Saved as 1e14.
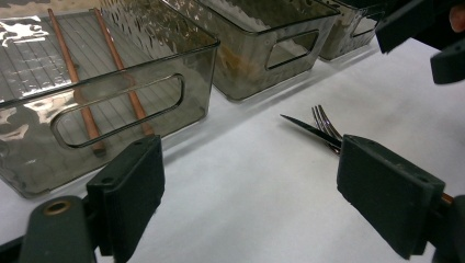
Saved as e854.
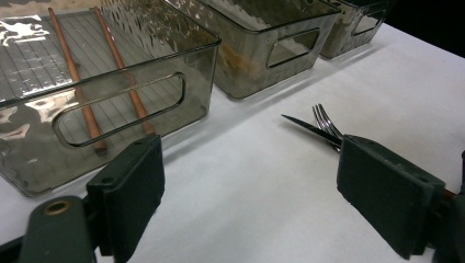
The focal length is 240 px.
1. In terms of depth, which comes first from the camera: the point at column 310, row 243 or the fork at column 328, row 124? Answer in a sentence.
Comparing the point at column 310, row 243 with the fork at column 328, row 124, the nearer to the camera is the point at column 310, row 243.
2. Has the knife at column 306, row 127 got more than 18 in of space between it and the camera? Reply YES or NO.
NO.
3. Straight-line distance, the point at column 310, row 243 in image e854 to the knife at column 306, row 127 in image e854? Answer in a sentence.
In the real scene, the point at column 310, row 243 in image e854 and the knife at column 306, row 127 in image e854 are separated by 4.2 in, point to point.
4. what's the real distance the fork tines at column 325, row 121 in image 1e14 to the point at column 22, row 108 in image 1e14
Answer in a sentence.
Going straight from the fork tines at column 325, row 121 in image 1e14 to the point at column 22, row 108 in image 1e14 covers 9.3 in.
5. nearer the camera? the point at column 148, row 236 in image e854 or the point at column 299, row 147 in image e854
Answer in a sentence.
Of the point at column 148, row 236 in image e854 and the point at column 299, row 147 in image e854, the lower depth value goes to the point at column 148, row 236 in image e854.
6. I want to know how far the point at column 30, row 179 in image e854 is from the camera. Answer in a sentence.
In camera coordinates, the point at column 30, row 179 in image e854 has a depth of 5.5 in.
